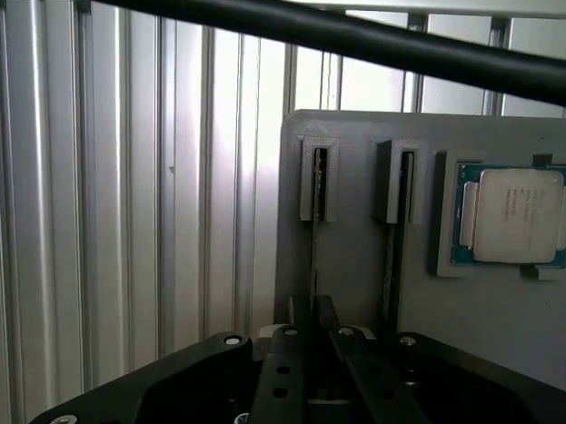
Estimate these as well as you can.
Operator: How far into the scene is the point at (561, 184), counting from the camera? In mm, please. Just the number.
Robot: 158
Operator: distance from camera to the point at (65, 279)? In mm, please. Just the number.
Robot: 182
Operator: Does the point at (334, 119) sit beyond the 80 millimeters mark from the camera? (Y/N)
Robot: Y
Operator: Measure how far the point at (65, 279) and the point at (135, 198) are from each other. In mm, please. Just the number.
Robot: 57
Operator: Compute the depth of the point at (135, 198) in camera coordinates. In mm, please. Just the number.
Robot: 178
Operator: What's the as-the-crow-flies distance from the point at (334, 119) to the point at (561, 184)? In mm, please. Just the number.
Robot: 105
Operator: From where this photo was taken, how far away is the point at (68, 208)? In mm, please. Just the number.
Robot: 179
